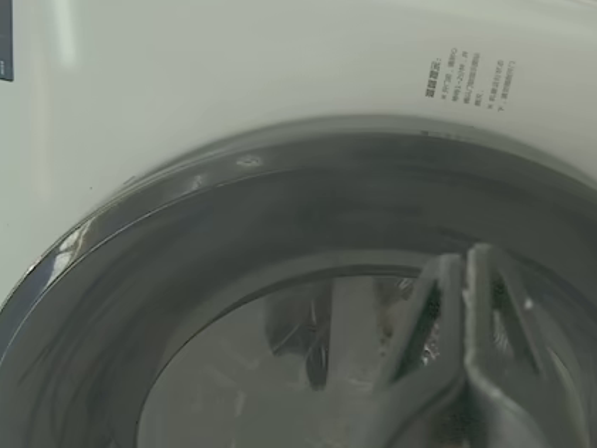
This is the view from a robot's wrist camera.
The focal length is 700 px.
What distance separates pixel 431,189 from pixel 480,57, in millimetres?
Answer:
72 mm.
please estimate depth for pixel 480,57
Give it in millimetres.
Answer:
340 mm.
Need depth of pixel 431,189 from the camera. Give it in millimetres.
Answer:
337 mm.
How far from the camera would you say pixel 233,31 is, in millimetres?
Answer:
351 mm.
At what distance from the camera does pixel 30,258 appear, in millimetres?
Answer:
409 mm.
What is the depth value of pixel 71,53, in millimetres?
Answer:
370 mm.
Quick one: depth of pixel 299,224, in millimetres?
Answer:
359 mm.
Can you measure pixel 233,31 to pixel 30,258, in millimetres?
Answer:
165 mm.
